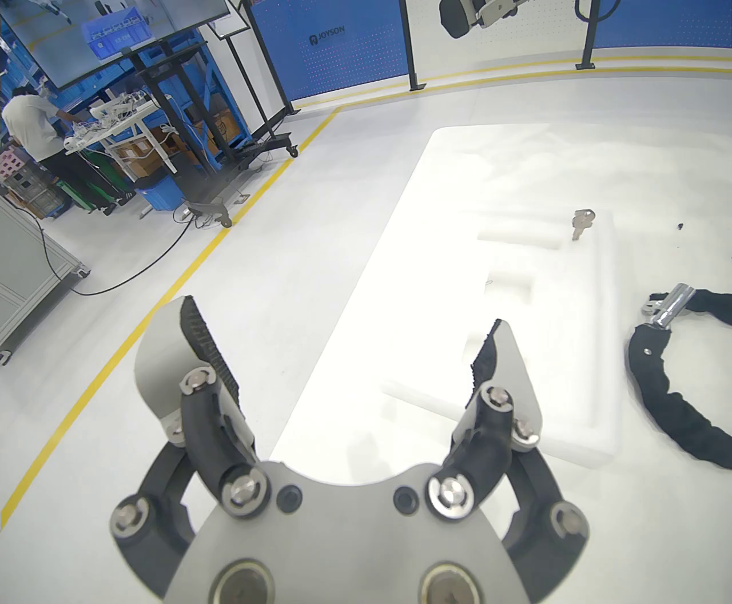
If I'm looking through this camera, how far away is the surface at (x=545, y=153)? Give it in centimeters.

50.1

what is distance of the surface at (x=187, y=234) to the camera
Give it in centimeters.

211.2

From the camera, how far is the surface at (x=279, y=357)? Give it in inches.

44.7

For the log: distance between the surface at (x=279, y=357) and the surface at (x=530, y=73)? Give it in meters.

3.081

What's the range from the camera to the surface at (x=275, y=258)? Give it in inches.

61.7

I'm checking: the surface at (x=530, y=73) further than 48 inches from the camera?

Yes.

